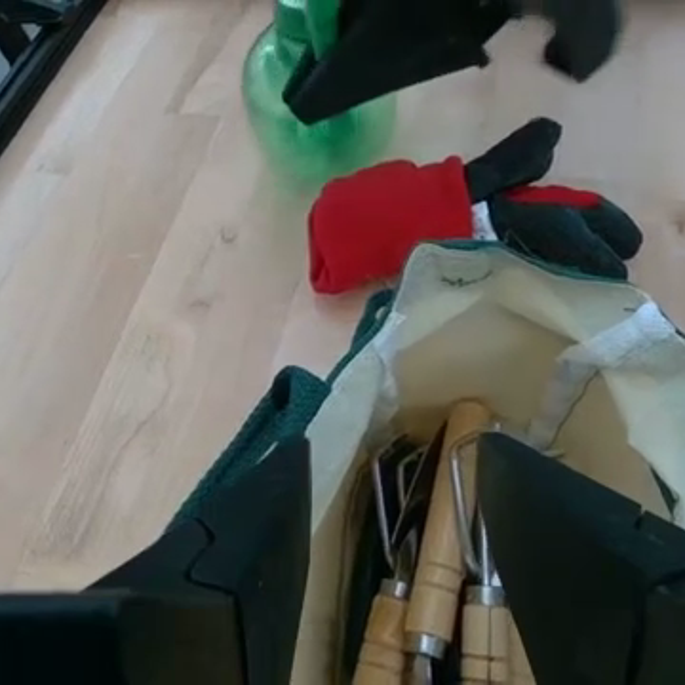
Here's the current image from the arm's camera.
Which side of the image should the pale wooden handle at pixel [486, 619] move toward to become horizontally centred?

left

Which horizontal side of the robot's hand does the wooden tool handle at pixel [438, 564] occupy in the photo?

right

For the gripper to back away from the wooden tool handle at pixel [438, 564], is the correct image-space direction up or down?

up

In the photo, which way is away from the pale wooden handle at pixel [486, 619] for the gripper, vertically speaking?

up

